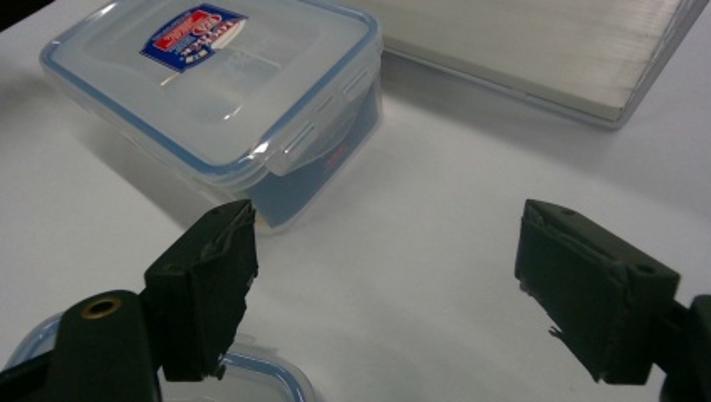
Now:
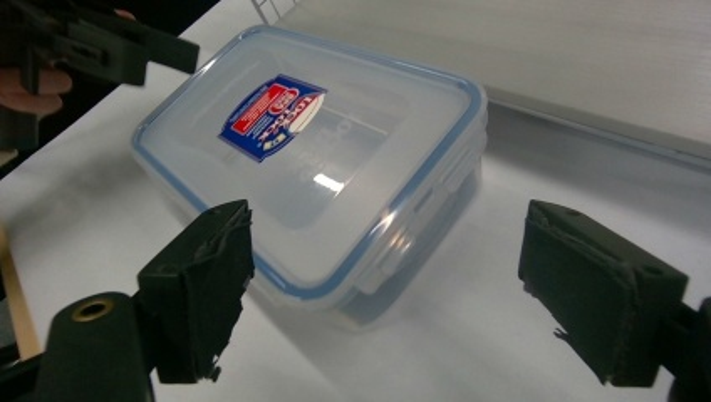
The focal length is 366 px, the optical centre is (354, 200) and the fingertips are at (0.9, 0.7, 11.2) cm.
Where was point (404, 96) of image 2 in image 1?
[314, 24]
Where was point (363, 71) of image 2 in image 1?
[280, 4]
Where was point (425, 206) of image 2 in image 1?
[327, 107]
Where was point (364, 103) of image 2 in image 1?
[279, 28]
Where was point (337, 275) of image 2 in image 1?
[248, 157]
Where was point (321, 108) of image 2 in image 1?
[241, 31]
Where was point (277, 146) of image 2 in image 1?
[198, 60]
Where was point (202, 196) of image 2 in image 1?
[121, 102]
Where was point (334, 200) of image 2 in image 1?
[246, 103]
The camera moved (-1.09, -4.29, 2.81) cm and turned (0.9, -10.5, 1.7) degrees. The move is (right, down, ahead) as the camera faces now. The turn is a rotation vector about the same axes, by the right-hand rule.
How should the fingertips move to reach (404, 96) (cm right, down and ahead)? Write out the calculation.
In image 1: (314, 24)
Lens distortion: small
With the camera's turn undone = (314, 24) rotated by (-0.9, 10.5, -1.7) degrees = (376, 32)
Disparity in y = 32 - 96 = -64 px
Pixels from centre = 32 - 200 = -168 px
Depth = (focal length × move down - pixels from centre × move ahead) / disparity = (366 × (-4.29) - (-168) × 2.81) / (-64) = (-1570.14 - (-472.08)) / (-64) = -1098.06 / (-64) = 17.2 cm
Right of the camera = (x - centre x) × depth / focal length = (404 - 354) × 17.2 / 366 = 2.3 cm
Down from the camera = (y - centre y) × depth / focal length = (96 - 200) × 17.2 / 366 = -4.9 cm
From the fingertips = (right, down, depth) - fingertips = (2.3, -4.9, 17.2) - (0.9, 0.7, 11.2) = (1.4, -5.6, 6.0) cm
Between the fingers? no
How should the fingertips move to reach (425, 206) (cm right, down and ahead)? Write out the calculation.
In image 1: (327, 107)
Lens distortion: small
With the camera's turn undone = (327, 107) rotated by (-0.9, 10.5, -1.7) degrees = (392, 113)
Disparity in y = 113 - 206 = -93 px
Pixels from centre = 113 - 200 = -87 px
Depth = (focal length × move down - pixels from centre × move ahead) / disparity = (366 × (-4.29) - (-87) × 2.81) / (-93) = (-1570.14 - (-244.47)) / (-93) = -1325.67 / (-93) = 14.3 cm
Right of the camera = (x - centre x) × depth / focal length = (425 - 354) × 14.3 / 366 = 2.8 cm
Down from the camera = (y - centre y) × depth / focal length = (206 - 200) × 14.3 / 366 = 0.2 cm
From the fingertips = (right, down, depth) - fingertips = (2.8, 0.2, 14.3) - (0.9, 0.7, 11.2) = (1.9, -0.5, 3.1) cm
Between the fingers? no
